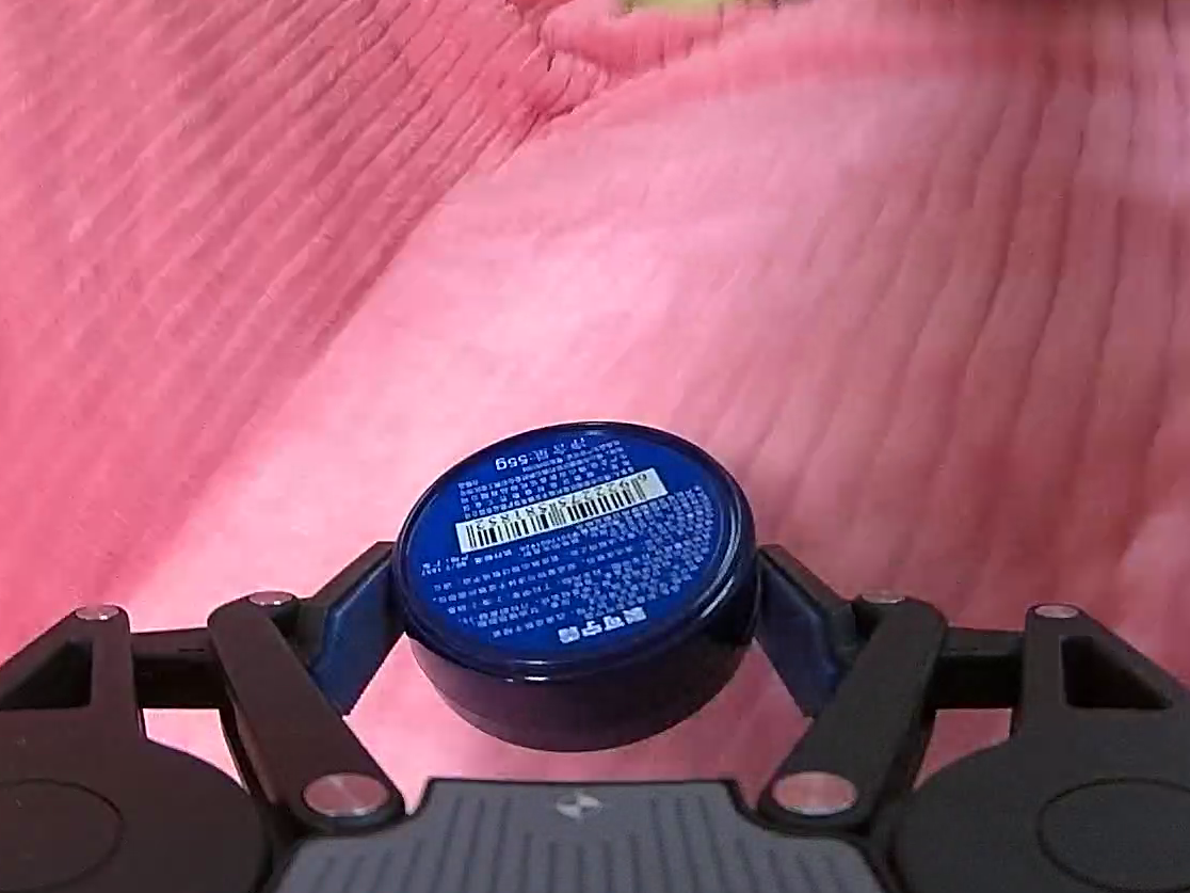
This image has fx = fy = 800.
> From where this photo was taken, how far away is the round dark blue tin container near column 577, row 581?
Roughly 119 mm.
> What's the round dark blue tin container near column 577, row 581's width?
Just about 57 mm.
> Any idea how far the round dark blue tin container near column 577, row 581 is from the pink knitted sweater near column 262, row 213?
Close to 383 mm.
> Depth reading at the pink knitted sweater near column 262, row 213?
I'd estimate 429 mm.
